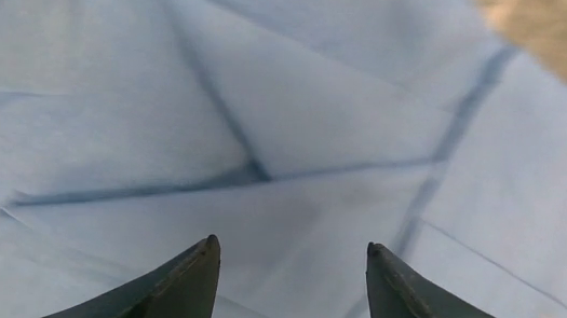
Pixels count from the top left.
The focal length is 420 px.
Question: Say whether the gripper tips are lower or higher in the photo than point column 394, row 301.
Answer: higher

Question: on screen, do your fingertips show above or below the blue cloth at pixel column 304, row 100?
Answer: below

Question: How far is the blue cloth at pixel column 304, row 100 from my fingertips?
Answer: 9.4 cm

